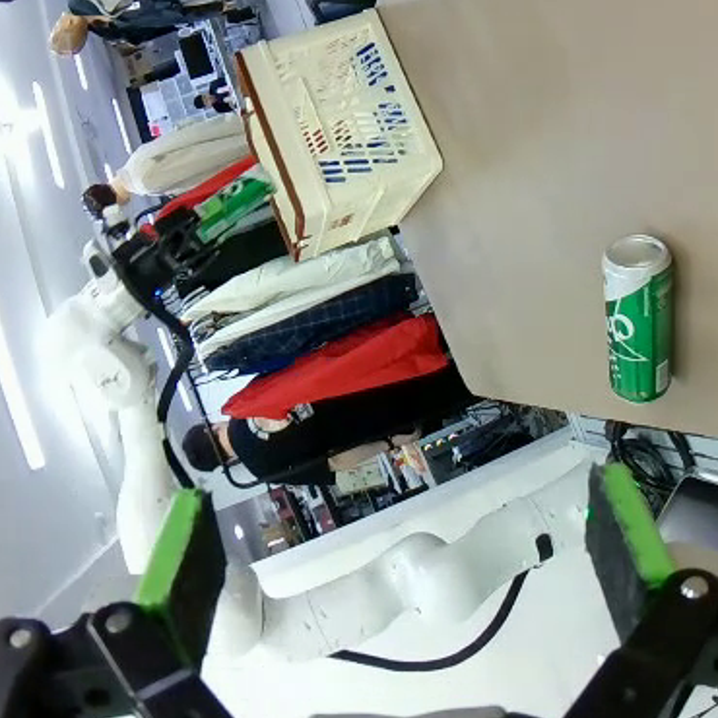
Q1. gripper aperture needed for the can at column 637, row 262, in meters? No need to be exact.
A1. Approximately 0.05 meters.

